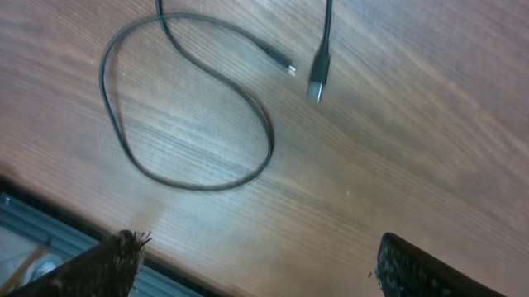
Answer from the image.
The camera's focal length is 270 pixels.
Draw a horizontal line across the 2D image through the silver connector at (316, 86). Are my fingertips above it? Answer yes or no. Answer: No.
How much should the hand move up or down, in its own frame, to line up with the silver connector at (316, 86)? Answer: The gripper should go 0.8 inches up.
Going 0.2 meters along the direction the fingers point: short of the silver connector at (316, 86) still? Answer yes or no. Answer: No
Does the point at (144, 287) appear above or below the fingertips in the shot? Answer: In the shot, the point at (144, 287) is below the fingertips.
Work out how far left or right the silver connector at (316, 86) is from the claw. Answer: 1.9 inches to the right, more or less.
